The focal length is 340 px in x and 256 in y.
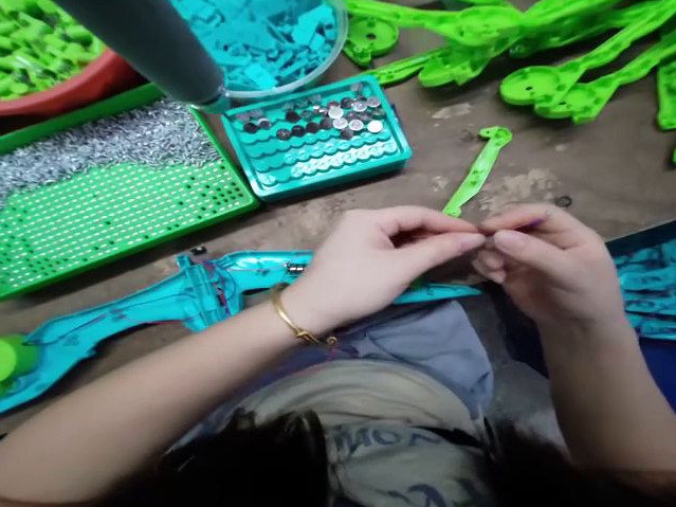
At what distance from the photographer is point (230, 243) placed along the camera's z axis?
0.302 m

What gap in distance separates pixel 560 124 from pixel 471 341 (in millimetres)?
324

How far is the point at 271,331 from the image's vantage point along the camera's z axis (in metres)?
0.188

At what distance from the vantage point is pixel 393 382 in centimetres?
35.1

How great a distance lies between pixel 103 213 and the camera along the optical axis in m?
0.296

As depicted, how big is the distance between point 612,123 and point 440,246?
262mm

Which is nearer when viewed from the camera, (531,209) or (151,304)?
(531,209)

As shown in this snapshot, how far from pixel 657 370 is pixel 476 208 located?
2.071 feet

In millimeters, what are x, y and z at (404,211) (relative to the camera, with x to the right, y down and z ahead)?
(38, -31, 186)

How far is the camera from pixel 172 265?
0.308 metres

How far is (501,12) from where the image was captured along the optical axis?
22.4 centimetres

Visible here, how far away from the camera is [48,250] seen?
302mm

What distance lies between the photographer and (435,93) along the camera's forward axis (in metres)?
0.286

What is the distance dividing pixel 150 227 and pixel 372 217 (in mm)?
212

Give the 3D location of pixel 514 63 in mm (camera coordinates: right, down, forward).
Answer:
(162, -230, 284)

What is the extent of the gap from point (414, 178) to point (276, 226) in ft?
0.446

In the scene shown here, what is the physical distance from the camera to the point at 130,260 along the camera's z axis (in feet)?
1.015

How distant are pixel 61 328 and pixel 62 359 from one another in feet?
0.108

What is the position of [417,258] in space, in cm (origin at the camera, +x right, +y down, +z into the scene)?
(4.3, 0.3, 18.0)
